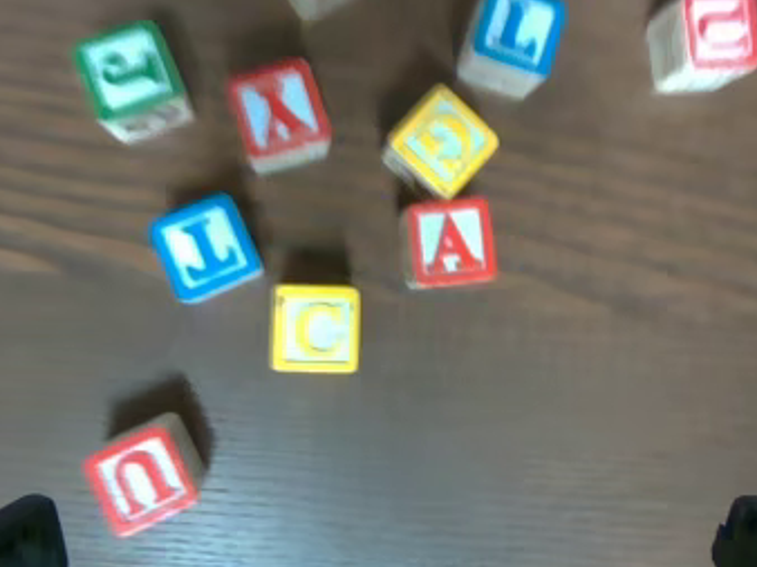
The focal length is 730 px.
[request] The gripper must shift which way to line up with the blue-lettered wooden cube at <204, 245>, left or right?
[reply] Left.
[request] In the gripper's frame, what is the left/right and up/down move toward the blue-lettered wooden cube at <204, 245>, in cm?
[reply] Left by 6.3 cm / down by 2.8 cm.
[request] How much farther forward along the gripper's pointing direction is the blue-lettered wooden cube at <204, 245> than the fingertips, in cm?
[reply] About 16.2 cm.
